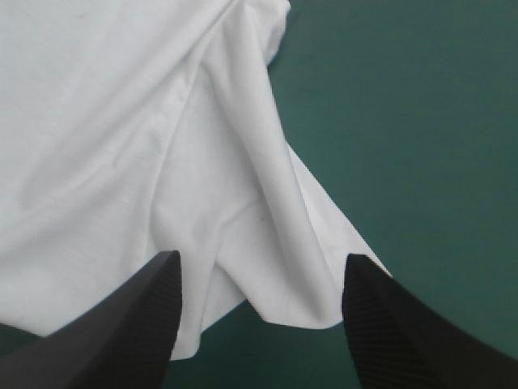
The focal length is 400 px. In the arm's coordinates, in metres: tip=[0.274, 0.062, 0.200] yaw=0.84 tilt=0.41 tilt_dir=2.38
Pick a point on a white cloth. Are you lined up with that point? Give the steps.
White cloth: pixel (142, 146)
Spot straight below the gripper: (256, 239)
Gap right in the image ≈ -0.070 m
Gap up in the image ≈ 0.054 m
Image right, in the arm's axes = (cos(yaw), sin(yaw)) = (cos(0.84), sin(0.84)) = (0.667, 0.745)
Image up, in the arm's axes = (-sin(yaw), cos(yaw)) = (-0.745, 0.667)
Move = gap right × image right + gap up × image up = -0.070 × (0.667, 0.745) + 0.054 × (-0.745, 0.667) = (-0.087, -0.016) m
Target = tip + move = (0.274, 0.062) + (-0.087, -0.016) = (0.187, 0.046) m
Distance to move = √((-0.087)² + (-0.016)²) = 0.088 m
Lined up (within 0.02 m)? 0.088 ≥ 0.02, so no
